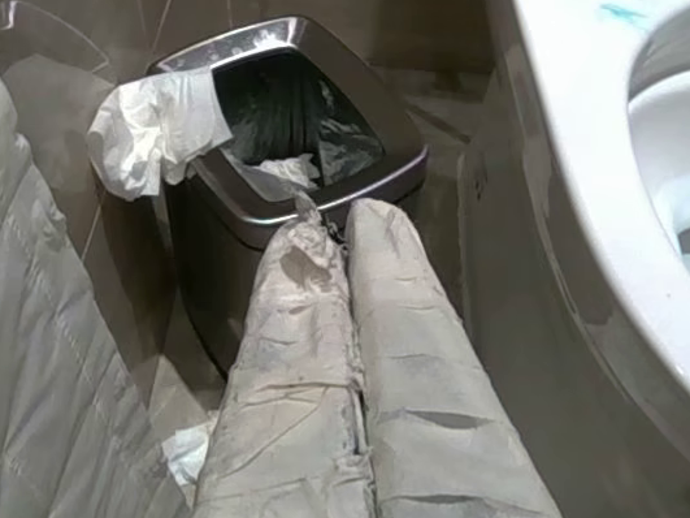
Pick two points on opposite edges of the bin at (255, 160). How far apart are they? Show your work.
True size ≈ 22.4 cm
Edges: (170, 235), (365, 65)
Size in the image = √((365 - 170)² + (235 - 65)²) = 259 px
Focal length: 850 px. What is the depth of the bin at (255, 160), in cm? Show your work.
Distance = focal length × true size / size in the image = 850 × 22.4 / 259 = 73.5 cm
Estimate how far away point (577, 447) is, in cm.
69.7
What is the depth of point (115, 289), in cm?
73.7
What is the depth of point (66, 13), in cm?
56.6
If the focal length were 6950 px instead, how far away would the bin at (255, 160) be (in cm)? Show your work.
Distance = focal length × true size / size in the image = 6950 × 22.4 / 259 = 601.1 cm
